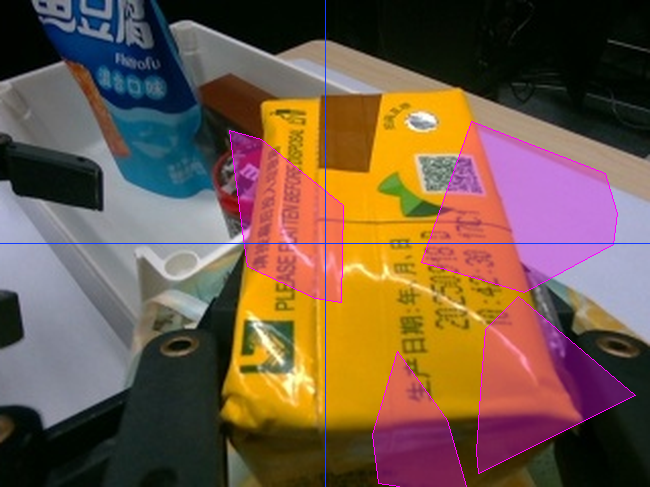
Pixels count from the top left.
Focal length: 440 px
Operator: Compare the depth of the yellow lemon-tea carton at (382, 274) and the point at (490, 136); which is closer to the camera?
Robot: the yellow lemon-tea carton at (382, 274)
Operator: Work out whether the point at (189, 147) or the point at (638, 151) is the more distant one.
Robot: the point at (638, 151)
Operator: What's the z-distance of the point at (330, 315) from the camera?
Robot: 6.9 centimeters
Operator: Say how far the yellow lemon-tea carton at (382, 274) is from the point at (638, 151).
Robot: 174.2 centimeters
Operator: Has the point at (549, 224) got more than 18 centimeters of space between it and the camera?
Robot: yes
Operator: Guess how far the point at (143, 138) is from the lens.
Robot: 33.1 centimeters
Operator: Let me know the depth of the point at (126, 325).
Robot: 28.6 centimeters
